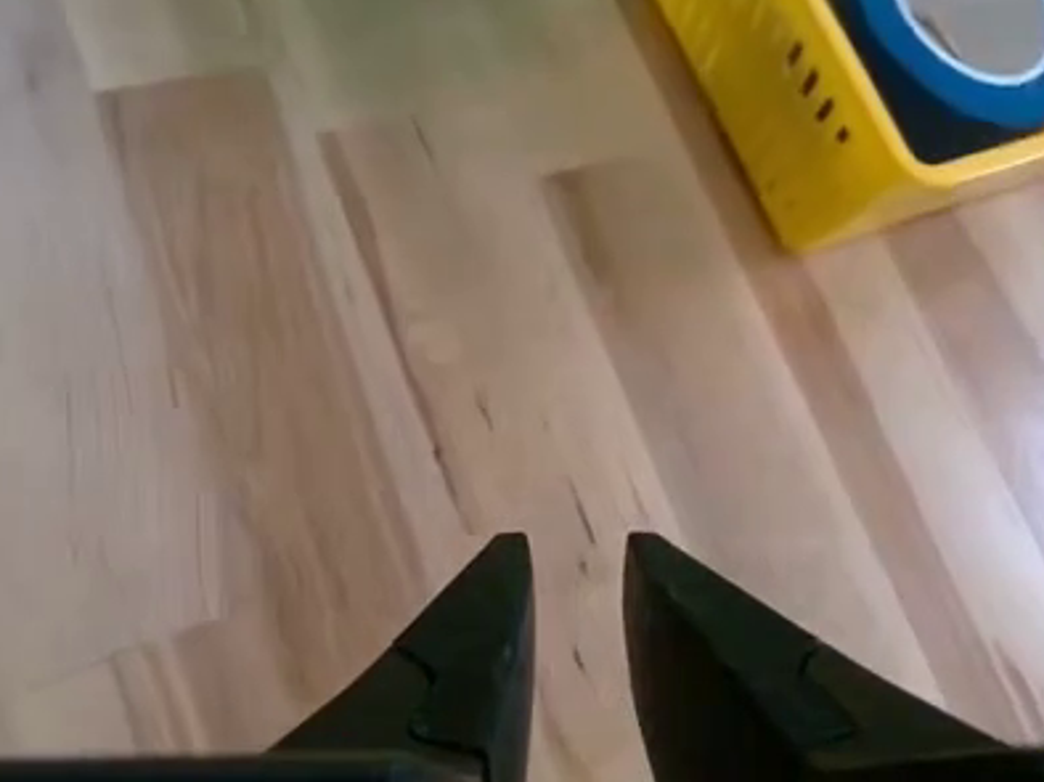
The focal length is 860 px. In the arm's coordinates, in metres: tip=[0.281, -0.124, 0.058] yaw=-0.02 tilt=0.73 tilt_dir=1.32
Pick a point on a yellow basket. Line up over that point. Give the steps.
Yellow basket: pixel (841, 178)
Spot straight below the gripper: (494, 628)
Gap right in the image ≈ 0.067 m
Gap up in the image ≈ 0.091 m
Image right, in the arm's axes = (cos(yaw), sin(yaw)) = (cos(-0.02), sin(-0.02)) = (1.000, -0.020)
Image up, in the arm's axes = (-sin(yaw), cos(yaw)) = (0.020, 1.000)
Move = gap right · image right + gap up · image up = 0.067 · (1.000, -0.020) + 0.091 · (0.020, 1.000) = (0.069, 0.090) m
Target = tip + move = (0.281, -0.124) + (0.069, 0.090) = (0.350, -0.034) m
Length of the move = √(0.069² + 0.090²) = 0.113 m
Lined up before the move (within 0.02 m)? 0.113 ≥ 0.02, so no
